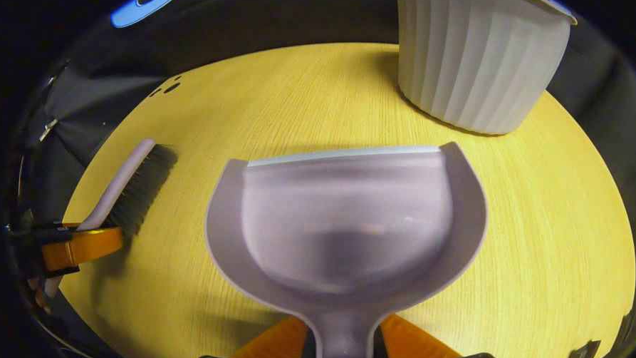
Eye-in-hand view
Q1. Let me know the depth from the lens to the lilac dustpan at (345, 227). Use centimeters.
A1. 16.1

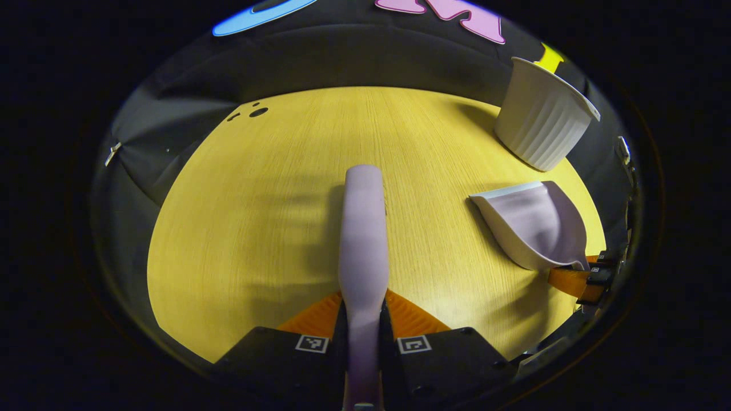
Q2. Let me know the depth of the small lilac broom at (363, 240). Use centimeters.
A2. 12.1

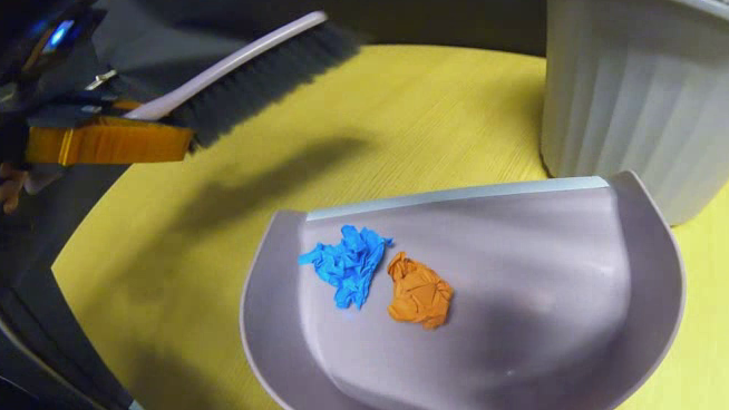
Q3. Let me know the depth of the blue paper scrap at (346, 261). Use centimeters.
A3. 19.4

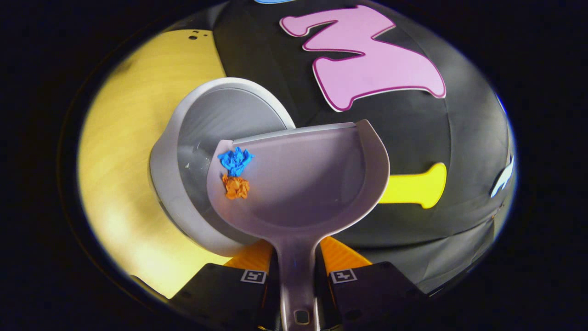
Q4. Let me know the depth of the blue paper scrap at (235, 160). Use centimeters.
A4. 17.9

